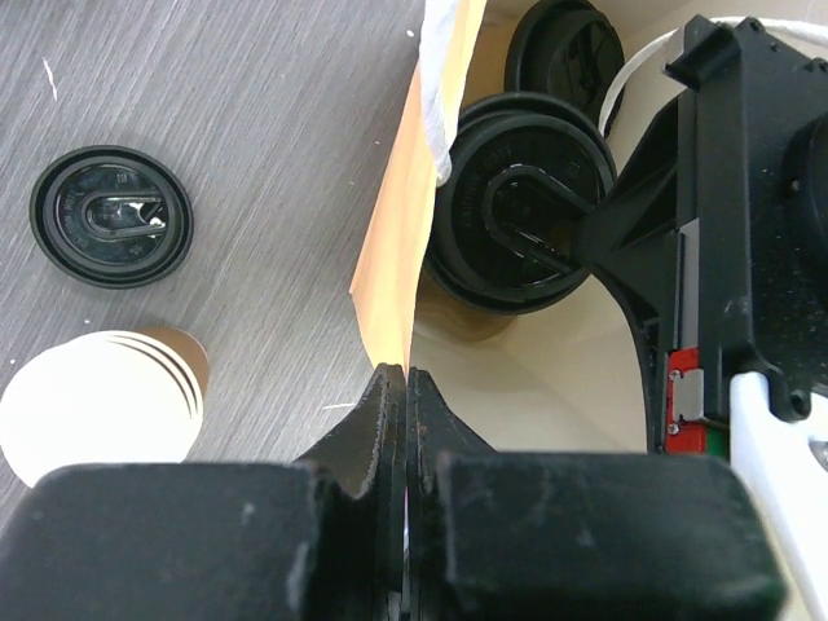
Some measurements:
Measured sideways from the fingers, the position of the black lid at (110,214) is 17.9 cm to the left.
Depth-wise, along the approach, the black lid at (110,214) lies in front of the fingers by 16.0 cm.
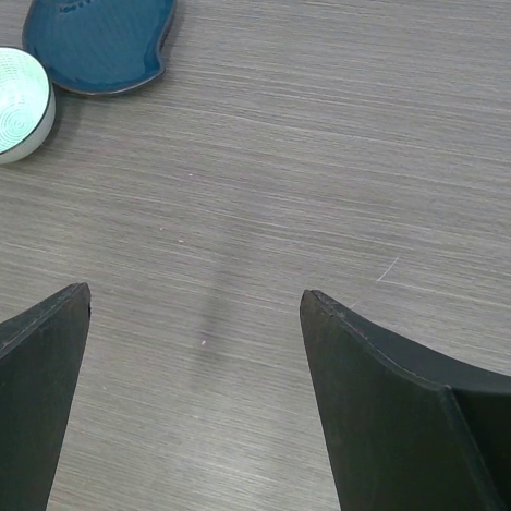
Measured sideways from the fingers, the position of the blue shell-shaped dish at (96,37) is 10.4 cm to the left.
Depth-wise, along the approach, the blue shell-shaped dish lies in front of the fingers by 35.2 cm.
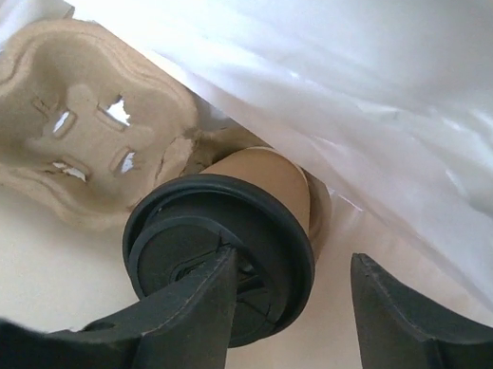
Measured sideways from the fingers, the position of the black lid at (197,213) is 3.8 cm to the left.
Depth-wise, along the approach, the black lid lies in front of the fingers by 1.2 cm.
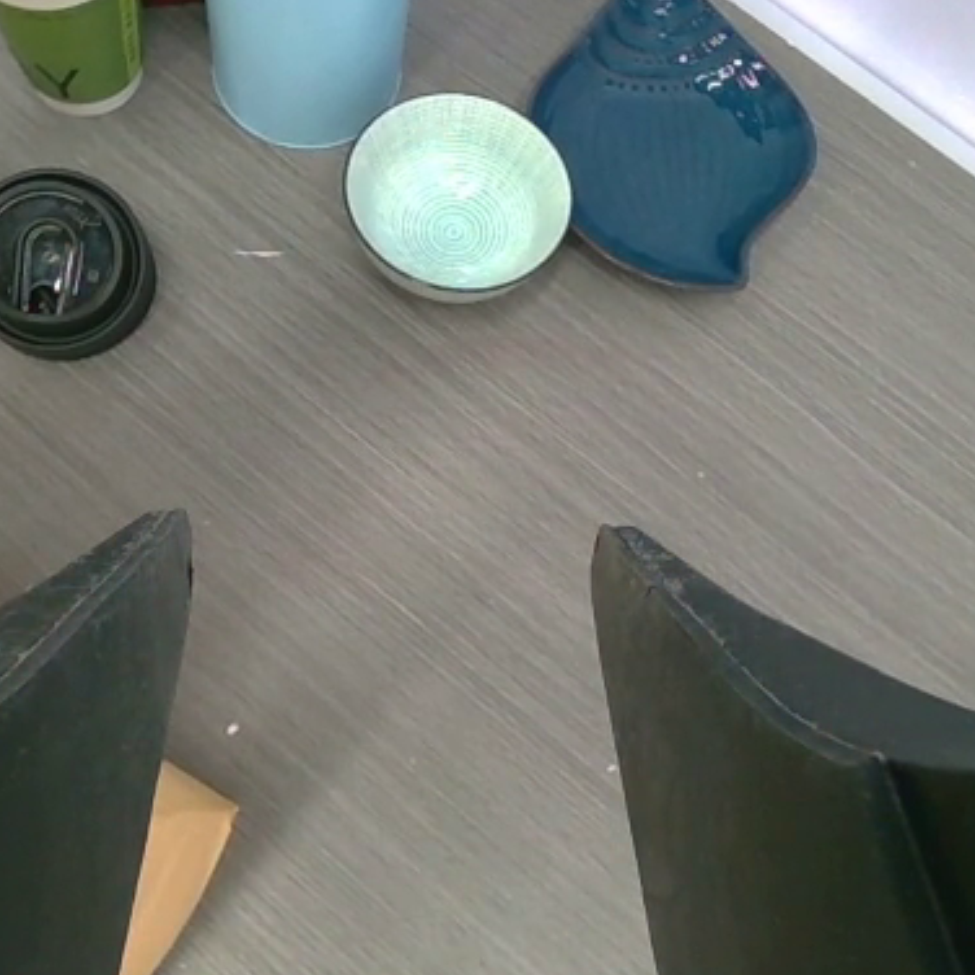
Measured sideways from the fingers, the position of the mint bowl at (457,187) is 2.8 cm to the right.
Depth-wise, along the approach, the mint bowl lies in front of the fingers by 35.2 cm.
